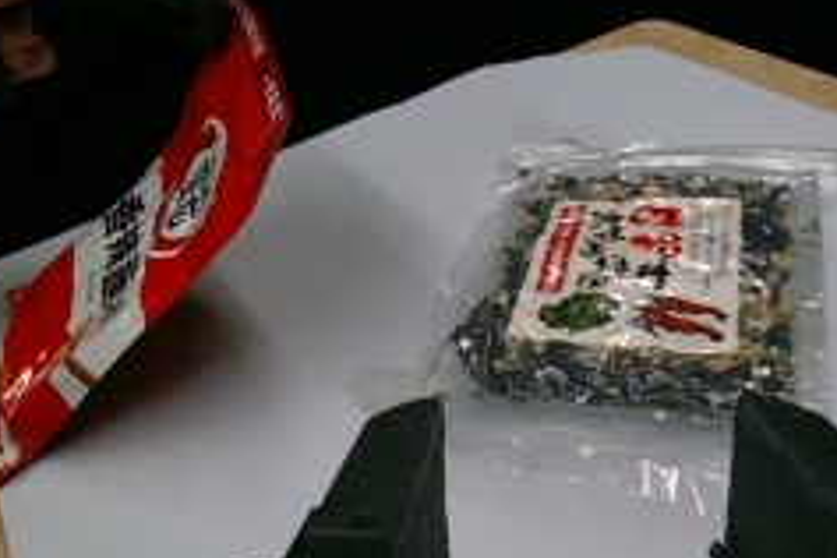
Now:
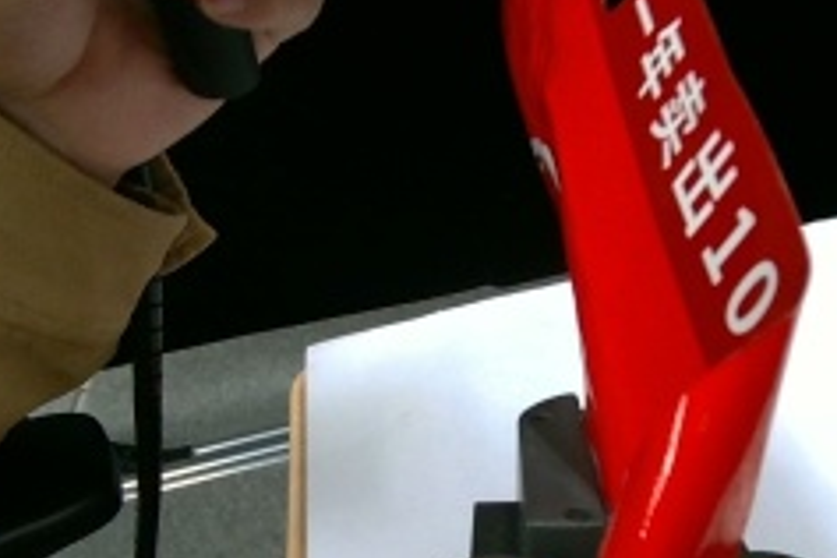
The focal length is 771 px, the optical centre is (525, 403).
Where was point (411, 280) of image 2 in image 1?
hidden
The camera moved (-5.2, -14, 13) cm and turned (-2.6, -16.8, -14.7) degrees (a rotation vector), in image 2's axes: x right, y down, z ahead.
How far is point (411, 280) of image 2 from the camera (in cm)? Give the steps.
Match in image 1: hidden, so can't triangulate
Depth ≈ 137.1 cm
